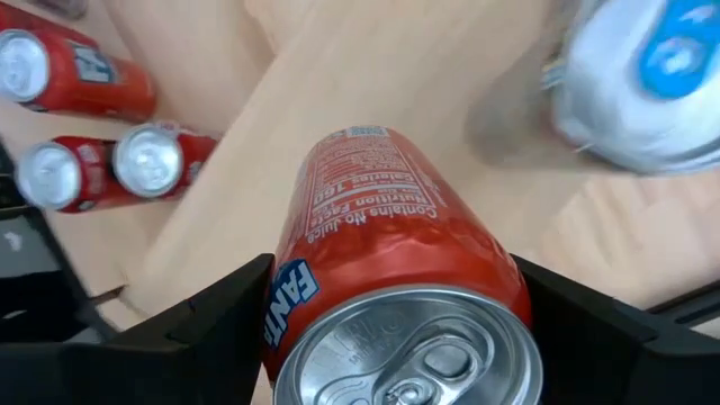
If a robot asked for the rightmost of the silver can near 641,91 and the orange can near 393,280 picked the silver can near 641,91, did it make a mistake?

no

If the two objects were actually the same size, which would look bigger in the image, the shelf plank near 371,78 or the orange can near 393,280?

the orange can

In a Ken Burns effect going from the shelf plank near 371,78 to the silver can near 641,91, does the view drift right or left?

right

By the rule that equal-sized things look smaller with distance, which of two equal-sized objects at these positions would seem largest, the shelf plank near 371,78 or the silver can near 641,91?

the silver can

